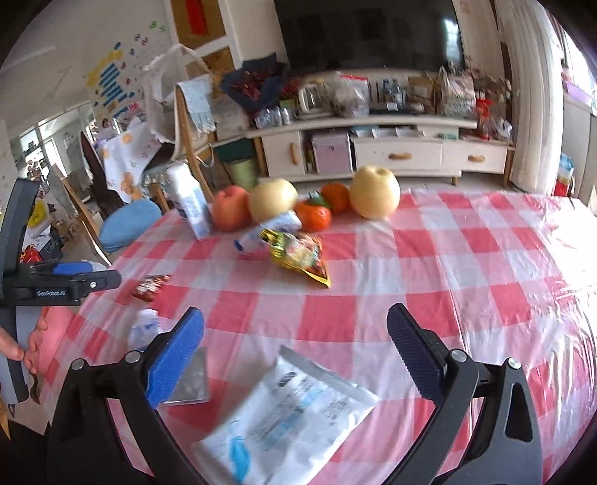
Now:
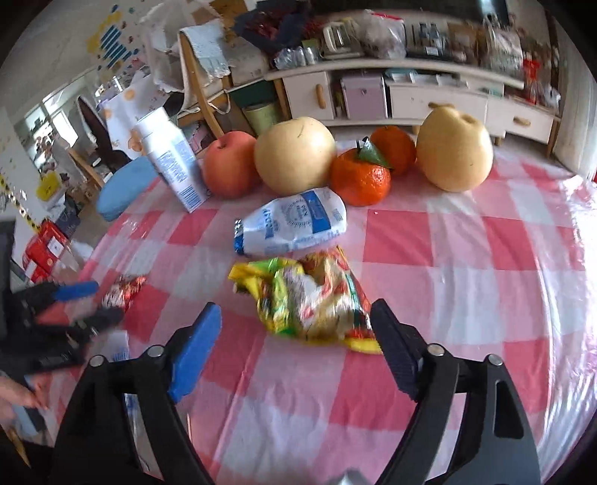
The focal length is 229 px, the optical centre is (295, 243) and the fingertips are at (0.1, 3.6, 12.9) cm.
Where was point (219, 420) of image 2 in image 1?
[228, 353]
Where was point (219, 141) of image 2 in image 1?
[223, 192]
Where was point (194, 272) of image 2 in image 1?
[207, 274]
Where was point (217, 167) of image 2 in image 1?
[223, 209]
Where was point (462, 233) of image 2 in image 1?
[377, 240]
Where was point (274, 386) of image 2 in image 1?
[264, 324]
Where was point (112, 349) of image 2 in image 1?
[146, 319]
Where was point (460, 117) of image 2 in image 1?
[375, 171]
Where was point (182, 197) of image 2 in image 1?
[195, 229]
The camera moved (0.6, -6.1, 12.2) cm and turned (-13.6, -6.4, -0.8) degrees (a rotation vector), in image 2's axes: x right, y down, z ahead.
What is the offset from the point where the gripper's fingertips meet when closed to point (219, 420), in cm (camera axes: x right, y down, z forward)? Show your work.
In image 1: (228, 353)
Lens distortion: too large to triangulate
Estimated depth ≈ 11.3 cm
Right of the camera ≈ -5.1 cm
Down from the camera ≈ 11.9 cm
Offset = (right, down, depth) - fingertips = (-5.1, 11.9, 11.3) - (0.1, 3.6, 12.9) = (-5.2, 8.3, -1.6) cm
Would the fingertips close on that exact spot? no
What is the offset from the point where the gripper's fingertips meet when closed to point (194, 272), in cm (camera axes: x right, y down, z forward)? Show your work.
In image 1: (207, 274)
Lens distortion: small
Corrected for the turn = (207, 274) rotated by (13.6, 6.4, 0.8) degrees = (236, 218)
Disparity in y = 218 - 272 = -54 px
Pixels from centre = 218 - 243 = -25 px
Depth = (focal length × move down - pixels from centre × move ahead) / disparity = (229 × (-6.1) - (-25) × 12.2) / (-54) = (-1396.9 - (-305)) / (-54) = -1091.9 / (-54) = 20.2 cm
Right of the camera ≈ -9.6 cm
Down from the camera ≈ 2.8 cm
Offset = (right, down, depth) - fingertips = (-9.6, 2.8, 20.2) - (0.1, 3.6, 12.9) = (-9.7, -0.8, 7.3) cm
Would the fingertips close on that exact spot? no
